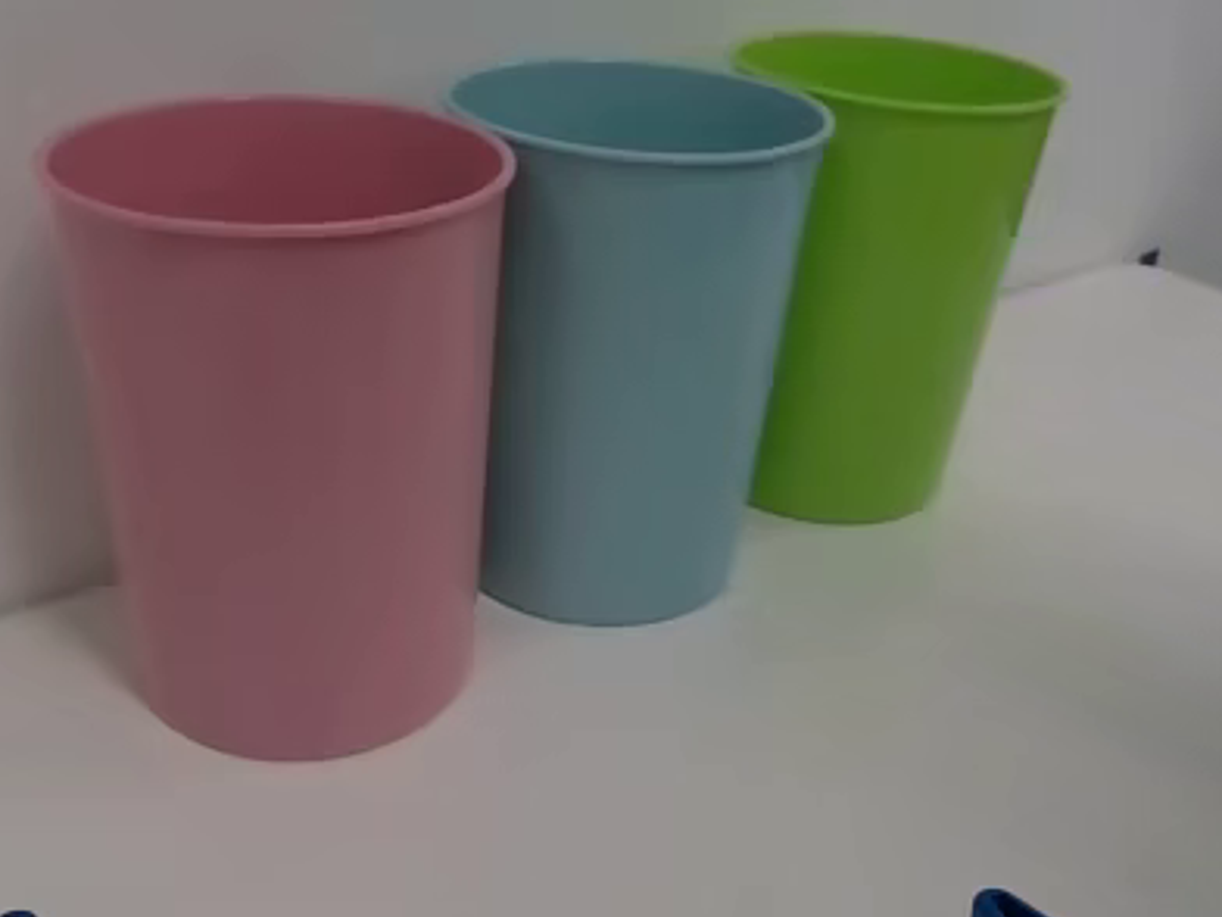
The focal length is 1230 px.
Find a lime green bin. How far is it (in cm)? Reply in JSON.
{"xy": [921, 194], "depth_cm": 56.6}
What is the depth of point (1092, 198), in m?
0.941
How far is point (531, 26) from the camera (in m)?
0.574
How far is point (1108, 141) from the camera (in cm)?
91.3
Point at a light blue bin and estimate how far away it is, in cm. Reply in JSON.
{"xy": [646, 257], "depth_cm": 48.0}
